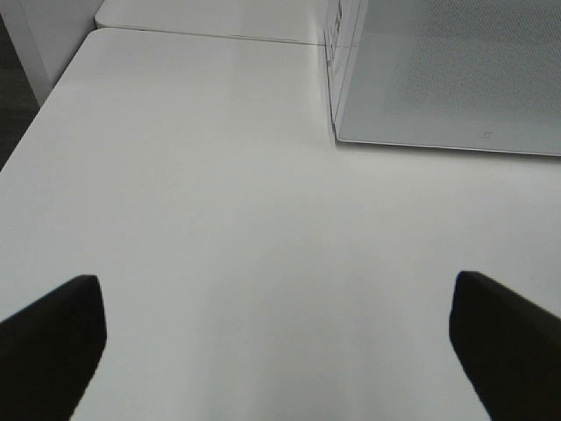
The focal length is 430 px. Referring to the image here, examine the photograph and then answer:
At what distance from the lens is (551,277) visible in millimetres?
427

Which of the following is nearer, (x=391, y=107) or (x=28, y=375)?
(x=28, y=375)

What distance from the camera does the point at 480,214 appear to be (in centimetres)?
47.6

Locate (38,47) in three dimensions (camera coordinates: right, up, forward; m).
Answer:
(-0.297, 0.177, 0.539)

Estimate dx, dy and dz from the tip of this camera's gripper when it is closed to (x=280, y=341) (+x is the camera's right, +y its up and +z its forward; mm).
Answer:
(1, -92, 238)

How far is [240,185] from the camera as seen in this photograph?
0.478 meters

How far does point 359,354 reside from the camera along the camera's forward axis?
1.174 feet

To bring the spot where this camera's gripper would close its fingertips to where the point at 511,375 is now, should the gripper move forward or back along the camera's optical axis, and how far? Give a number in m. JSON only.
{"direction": "back", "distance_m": 0.025}

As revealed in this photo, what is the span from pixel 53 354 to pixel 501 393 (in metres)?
0.101

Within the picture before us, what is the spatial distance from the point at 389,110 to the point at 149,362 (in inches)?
13.73

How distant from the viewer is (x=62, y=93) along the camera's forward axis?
564 mm

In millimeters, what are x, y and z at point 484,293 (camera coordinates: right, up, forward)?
(50, -25, 105)

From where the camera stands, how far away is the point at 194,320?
0.366 m

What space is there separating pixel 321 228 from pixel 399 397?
0.170m

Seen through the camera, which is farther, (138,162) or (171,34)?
(171,34)

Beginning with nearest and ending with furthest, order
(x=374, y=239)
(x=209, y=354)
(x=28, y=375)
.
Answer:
(x=28, y=375)
(x=209, y=354)
(x=374, y=239)

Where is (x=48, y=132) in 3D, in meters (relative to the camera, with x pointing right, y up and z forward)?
(-0.270, 0.069, 0.512)

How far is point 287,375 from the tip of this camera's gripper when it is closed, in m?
0.248

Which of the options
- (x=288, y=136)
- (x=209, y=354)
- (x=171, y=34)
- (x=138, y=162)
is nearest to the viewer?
(x=209, y=354)

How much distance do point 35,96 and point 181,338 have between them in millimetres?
421

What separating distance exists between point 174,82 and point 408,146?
32.5 cm

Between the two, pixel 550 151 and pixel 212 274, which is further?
pixel 550 151

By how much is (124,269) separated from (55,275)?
0.057 m

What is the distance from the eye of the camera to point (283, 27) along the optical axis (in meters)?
0.725

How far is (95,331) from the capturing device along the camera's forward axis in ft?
0.377

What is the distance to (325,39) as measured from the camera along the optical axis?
27.33 inches

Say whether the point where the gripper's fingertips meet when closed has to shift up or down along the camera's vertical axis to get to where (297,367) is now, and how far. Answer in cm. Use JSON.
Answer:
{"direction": "down", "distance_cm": 10.8}
